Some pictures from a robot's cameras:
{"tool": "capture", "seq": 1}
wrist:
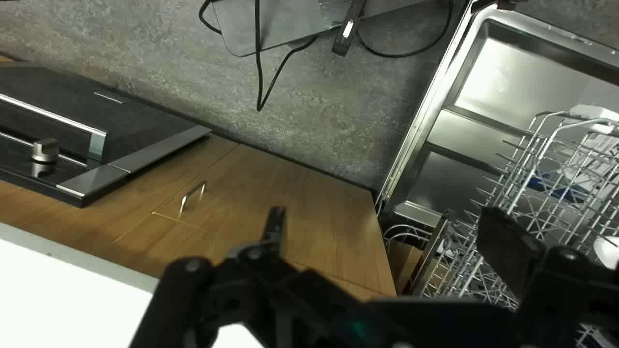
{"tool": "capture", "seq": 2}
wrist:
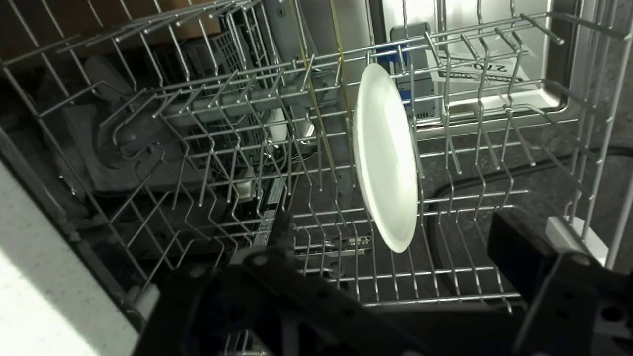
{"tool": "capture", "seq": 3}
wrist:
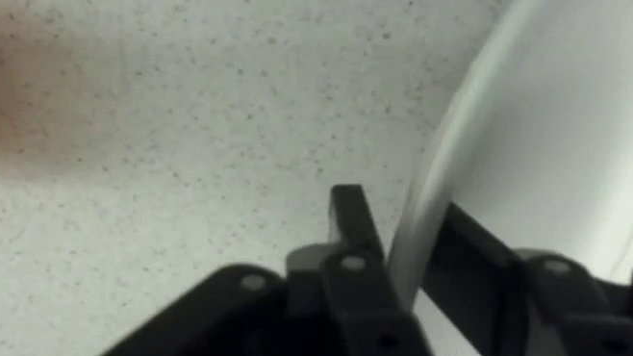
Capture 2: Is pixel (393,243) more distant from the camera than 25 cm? yes
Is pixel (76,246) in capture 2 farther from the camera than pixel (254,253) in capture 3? no
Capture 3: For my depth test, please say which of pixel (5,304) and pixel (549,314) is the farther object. pixel (5,304)
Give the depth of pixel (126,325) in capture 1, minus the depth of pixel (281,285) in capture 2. 34.7 cm
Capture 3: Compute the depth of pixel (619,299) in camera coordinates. 12.7 cm
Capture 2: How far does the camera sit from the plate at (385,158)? 37.6 cm
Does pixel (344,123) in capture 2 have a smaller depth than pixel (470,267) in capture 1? yes
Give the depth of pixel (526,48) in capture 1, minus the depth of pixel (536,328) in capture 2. 85.2 cm
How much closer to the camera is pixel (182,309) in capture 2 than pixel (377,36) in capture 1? 108.5 cm
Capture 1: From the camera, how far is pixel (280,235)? 13.1 cm
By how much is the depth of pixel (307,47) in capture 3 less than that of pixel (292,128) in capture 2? 22.0 cm
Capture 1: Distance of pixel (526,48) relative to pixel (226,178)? 85.1 cm
